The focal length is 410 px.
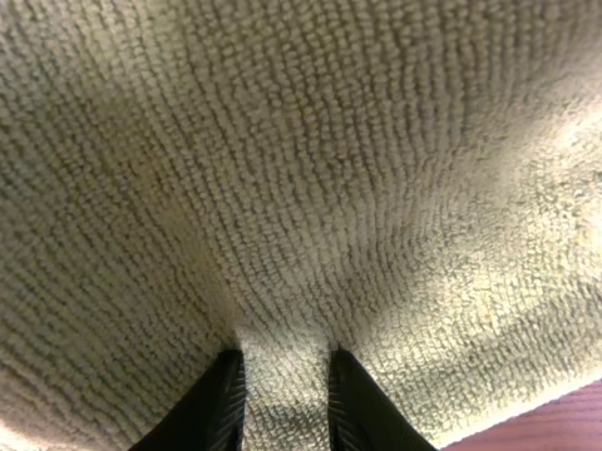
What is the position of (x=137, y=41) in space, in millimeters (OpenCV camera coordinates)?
(-28, -31, 68)

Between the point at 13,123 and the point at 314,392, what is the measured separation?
0.086 m

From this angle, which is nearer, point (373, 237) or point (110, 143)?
point (110, 143)

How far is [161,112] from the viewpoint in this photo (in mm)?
73

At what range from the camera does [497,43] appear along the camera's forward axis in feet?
0.269

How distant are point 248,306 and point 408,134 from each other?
51 mm

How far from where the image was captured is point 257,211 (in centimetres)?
8.4

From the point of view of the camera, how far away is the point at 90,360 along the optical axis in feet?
0.277

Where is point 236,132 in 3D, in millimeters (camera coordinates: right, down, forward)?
(-12, -18, 77)

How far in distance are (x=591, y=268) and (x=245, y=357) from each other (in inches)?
3.87

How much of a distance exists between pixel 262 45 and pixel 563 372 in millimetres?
124

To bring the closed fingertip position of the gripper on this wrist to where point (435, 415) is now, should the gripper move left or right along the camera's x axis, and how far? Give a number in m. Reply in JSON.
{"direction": "right", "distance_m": 0.042}

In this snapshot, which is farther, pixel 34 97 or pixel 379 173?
pixel 379 173

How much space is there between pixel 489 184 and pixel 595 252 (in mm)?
42

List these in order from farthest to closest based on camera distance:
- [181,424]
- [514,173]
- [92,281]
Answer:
[514,173] → [92,281] → [181,424]

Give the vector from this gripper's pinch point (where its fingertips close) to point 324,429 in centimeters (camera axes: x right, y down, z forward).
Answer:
(1.1, 1.7, 0.7)

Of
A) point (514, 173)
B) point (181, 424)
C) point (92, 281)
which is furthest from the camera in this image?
point (514, 173)

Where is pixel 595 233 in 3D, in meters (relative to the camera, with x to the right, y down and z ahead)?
(0.080, 0.002, 0.113)

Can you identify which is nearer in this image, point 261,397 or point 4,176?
point 4,176

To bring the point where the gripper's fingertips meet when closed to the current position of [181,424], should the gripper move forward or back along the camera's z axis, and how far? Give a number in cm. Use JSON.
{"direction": "back", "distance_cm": 3.5}

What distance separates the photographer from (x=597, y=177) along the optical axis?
0.350ft

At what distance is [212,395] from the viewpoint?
6.9 cm

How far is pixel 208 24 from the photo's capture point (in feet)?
0.223

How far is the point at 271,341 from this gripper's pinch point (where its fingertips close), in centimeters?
0.7

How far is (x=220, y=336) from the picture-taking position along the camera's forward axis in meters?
0.092

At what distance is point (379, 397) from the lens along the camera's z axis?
0.070 m

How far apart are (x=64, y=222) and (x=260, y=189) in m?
0.038
